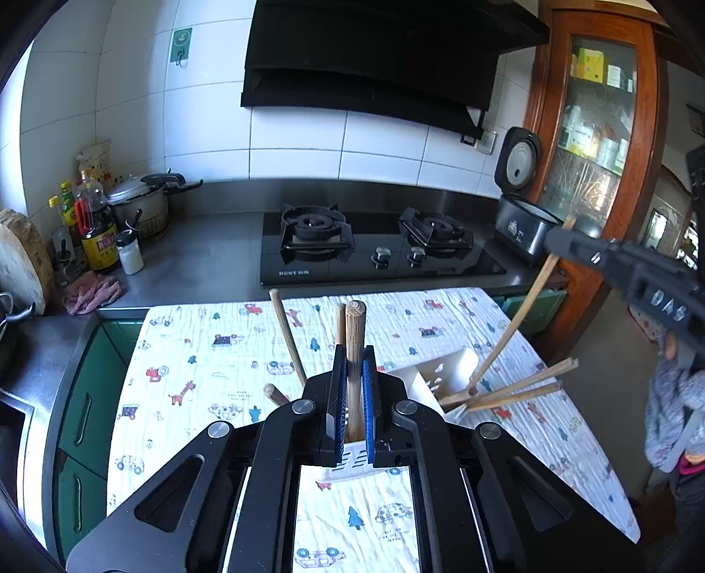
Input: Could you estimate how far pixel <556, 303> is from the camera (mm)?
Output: About 861 millimeters.
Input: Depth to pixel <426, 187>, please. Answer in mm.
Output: Close to 1045 millimeters.
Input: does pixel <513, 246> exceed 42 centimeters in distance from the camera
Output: yes
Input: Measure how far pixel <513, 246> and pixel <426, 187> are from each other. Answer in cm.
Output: About 42.7 centimeters apart.
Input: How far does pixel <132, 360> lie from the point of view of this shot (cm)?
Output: Roughly 34.1 centimeters.
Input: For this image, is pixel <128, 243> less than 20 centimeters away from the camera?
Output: no
